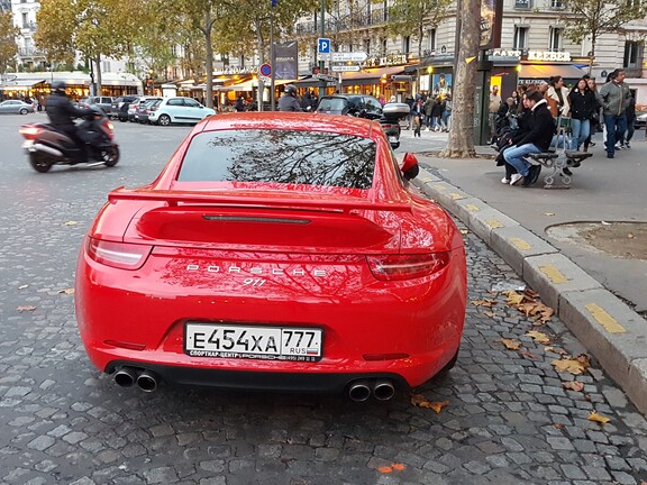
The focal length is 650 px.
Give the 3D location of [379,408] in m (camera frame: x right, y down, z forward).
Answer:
(0.28, 0.85, 3.35)

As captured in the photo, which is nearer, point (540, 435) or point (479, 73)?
point (540, 435)

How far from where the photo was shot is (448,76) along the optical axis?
131 feet

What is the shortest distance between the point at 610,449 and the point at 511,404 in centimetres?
55

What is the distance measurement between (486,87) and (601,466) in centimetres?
1632

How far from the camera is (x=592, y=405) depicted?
11.4 ft

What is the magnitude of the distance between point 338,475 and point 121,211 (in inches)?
61.5

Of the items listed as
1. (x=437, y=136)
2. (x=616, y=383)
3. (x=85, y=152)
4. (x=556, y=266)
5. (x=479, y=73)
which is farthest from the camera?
(x=437, y=136)

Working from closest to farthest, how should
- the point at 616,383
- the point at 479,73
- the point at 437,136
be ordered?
the point at 616,383 < the point at 479,73 < the point at 437,136

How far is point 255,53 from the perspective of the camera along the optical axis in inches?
2504

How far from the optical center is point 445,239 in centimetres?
313

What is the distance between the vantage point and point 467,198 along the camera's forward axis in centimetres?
927

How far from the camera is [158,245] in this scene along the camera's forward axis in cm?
289

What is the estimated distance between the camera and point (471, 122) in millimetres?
15307

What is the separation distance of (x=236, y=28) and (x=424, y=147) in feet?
95.5

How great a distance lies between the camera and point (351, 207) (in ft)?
9.54

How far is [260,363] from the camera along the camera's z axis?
2819mm

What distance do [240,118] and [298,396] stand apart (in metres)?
1.90

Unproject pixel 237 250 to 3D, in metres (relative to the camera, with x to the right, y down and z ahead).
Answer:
(-0.37, 0.04, 2.83)

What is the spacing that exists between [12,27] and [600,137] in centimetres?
7231

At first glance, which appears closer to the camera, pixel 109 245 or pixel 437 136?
pixel 109 245

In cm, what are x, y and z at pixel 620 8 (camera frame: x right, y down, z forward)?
(1611, -1271, 3569)
